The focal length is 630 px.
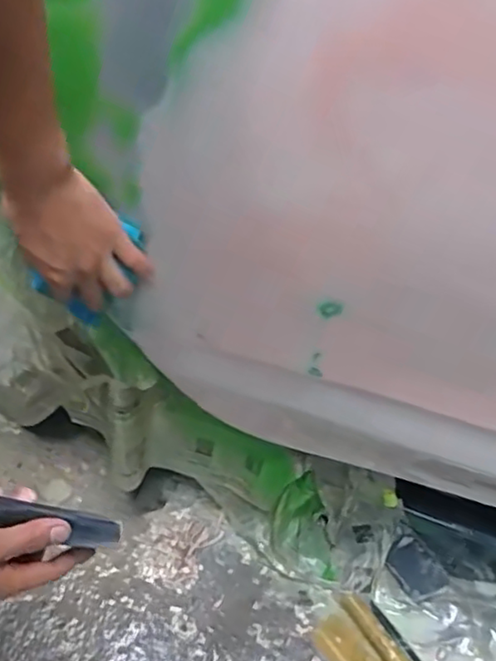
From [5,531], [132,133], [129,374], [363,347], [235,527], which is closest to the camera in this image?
[5,531]

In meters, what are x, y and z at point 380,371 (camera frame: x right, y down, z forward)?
(0.126, 0.045, 0.643)

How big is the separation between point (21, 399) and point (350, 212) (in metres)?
0.707

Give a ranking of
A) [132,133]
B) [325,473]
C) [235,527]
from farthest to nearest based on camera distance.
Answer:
[235,527]
[325,473]
[132,133]

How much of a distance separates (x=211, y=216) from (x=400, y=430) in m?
0.302

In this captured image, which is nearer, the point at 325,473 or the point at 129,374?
the point at 129,374

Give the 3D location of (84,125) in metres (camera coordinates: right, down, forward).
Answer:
(-0.142, -0.168, 0.564)

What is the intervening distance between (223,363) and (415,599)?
1.767ft

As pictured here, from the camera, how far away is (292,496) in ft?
3.147

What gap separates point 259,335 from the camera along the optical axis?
0.657 metres

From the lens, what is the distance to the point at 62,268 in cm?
57.1

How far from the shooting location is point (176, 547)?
3.281 feet

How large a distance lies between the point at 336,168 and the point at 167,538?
69.5cm

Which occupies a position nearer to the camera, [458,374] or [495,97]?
[495,97]

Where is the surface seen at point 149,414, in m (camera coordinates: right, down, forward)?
(-0.148, 0.128, 0.925)

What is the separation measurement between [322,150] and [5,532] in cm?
37.8

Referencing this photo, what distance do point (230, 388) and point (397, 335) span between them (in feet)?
0.680

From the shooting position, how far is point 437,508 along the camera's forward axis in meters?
0.894

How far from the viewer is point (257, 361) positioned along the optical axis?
685 millimetres

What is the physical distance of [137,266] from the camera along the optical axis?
61.8 centimetres

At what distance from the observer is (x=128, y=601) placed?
927mm

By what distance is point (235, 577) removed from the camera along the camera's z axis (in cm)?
97.2
